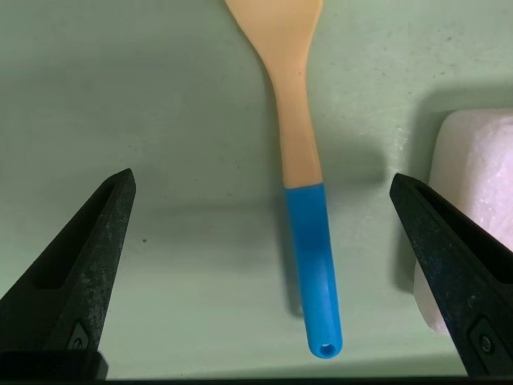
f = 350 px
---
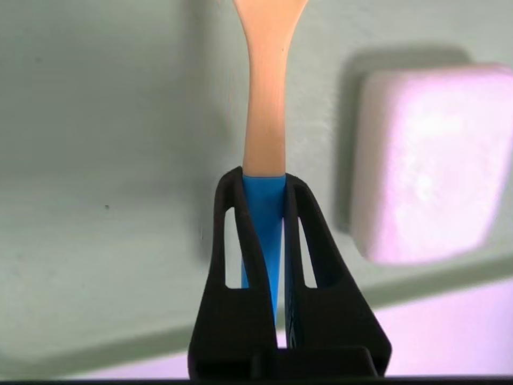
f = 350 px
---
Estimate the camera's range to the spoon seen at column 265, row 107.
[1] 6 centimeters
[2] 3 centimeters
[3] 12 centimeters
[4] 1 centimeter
3
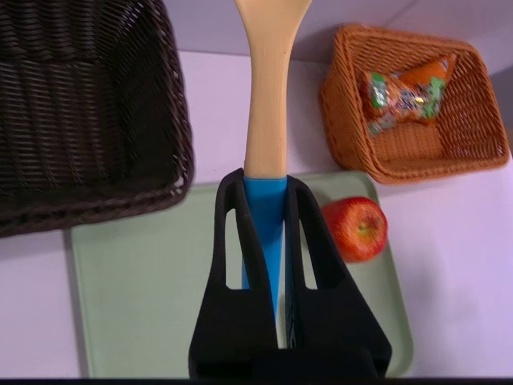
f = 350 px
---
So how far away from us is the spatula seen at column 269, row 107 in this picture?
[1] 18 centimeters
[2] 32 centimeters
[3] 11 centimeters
3
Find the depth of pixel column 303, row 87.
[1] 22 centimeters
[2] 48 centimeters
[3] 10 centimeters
2
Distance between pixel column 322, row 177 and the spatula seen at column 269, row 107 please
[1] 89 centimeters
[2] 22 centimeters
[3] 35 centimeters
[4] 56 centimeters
3
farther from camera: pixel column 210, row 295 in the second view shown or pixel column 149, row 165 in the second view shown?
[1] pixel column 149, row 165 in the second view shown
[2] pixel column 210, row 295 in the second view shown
1
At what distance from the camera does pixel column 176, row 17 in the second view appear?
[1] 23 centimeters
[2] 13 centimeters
2
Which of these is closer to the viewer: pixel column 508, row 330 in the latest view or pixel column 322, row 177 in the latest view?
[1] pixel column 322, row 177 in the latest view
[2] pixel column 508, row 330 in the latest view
1
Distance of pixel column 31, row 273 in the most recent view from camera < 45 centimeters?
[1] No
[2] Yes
2
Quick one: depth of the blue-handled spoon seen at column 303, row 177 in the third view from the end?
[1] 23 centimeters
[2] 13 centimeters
2
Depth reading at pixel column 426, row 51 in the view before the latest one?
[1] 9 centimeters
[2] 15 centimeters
2
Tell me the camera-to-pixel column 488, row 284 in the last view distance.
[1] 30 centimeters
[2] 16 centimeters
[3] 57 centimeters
3
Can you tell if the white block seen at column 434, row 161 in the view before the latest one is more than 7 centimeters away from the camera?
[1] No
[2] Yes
2
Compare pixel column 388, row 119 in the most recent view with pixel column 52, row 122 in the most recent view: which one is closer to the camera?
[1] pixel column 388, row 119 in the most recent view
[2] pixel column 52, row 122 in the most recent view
2
